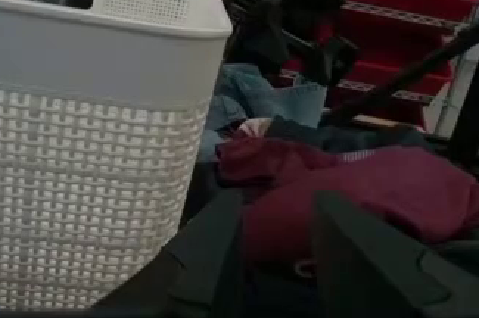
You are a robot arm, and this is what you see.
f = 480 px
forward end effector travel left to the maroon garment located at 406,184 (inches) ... 6.1
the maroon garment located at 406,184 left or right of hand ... right
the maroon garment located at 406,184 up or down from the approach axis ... down
